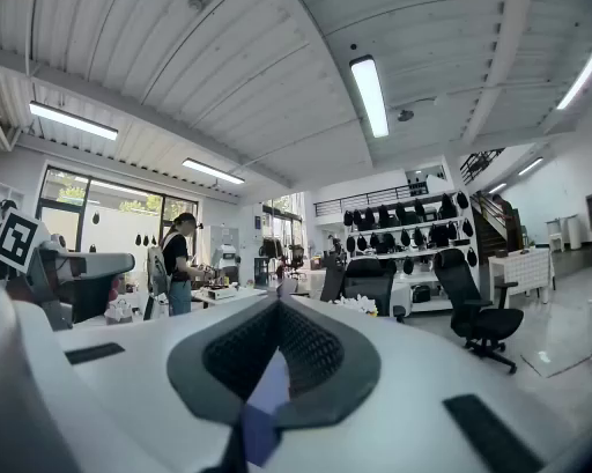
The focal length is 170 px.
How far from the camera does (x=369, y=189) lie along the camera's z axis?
7307mm

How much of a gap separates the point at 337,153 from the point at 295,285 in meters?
2.419

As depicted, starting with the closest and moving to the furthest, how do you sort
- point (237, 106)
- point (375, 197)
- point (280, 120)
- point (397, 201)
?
1. point (237, 106)
2. point (280, 120)
3. point (397, 201)
4. point (375, 197)

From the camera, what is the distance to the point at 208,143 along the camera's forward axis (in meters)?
2.219

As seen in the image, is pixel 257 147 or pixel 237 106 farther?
pixel 257 147

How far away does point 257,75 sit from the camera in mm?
1306

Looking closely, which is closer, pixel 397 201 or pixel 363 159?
pixel 397 201

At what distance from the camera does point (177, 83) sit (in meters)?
1.184

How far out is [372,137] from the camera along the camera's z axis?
8.212ft

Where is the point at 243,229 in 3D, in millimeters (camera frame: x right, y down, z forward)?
(-1595, -194, 5163)

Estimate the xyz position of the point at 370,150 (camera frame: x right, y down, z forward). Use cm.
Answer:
(143.5, -157.3, 293.9)

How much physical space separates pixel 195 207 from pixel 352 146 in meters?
4.202

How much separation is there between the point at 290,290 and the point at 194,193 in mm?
3654

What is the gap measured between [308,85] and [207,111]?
1.281 metres

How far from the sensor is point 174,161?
2.711m

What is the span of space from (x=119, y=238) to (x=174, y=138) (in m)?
2.762

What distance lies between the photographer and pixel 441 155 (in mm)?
2642

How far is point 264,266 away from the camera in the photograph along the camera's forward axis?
5.795 m

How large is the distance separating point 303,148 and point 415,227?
225.9 centimetres

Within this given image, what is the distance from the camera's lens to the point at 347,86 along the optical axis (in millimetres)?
1511

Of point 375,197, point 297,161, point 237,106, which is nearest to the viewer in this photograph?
point 237,106

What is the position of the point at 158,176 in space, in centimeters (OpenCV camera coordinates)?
(-304.2, -126.5, 307.2)

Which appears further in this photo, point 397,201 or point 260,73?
point 397,201
